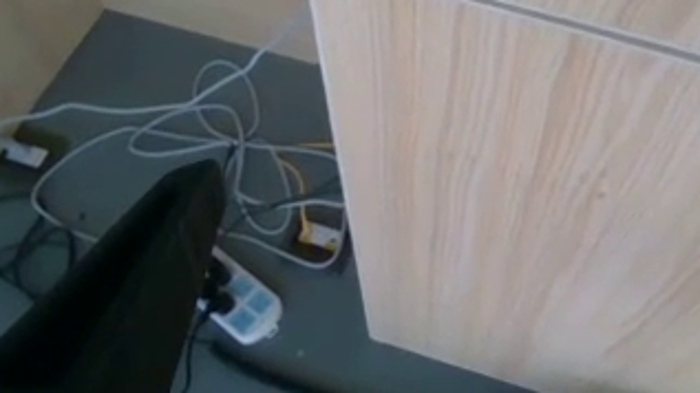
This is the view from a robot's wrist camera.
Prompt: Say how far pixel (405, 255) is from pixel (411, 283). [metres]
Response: 0.070 metres

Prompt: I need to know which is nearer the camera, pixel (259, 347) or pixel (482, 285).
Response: Pixel (482, 285)

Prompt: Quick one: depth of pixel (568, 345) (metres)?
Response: 0.789 metres

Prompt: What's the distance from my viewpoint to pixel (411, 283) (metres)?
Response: 0.788 metres

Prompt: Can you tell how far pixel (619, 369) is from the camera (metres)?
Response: 0.798 metres

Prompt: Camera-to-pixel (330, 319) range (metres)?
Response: 1.077 metres

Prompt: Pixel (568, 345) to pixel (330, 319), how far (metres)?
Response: 0.392 metres

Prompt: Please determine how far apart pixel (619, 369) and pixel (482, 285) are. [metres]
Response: 0.212 metres

